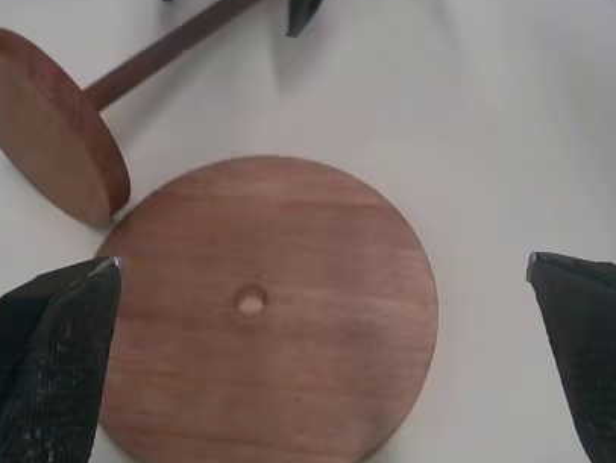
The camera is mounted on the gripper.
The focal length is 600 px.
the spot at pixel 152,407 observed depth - 21.6 cm
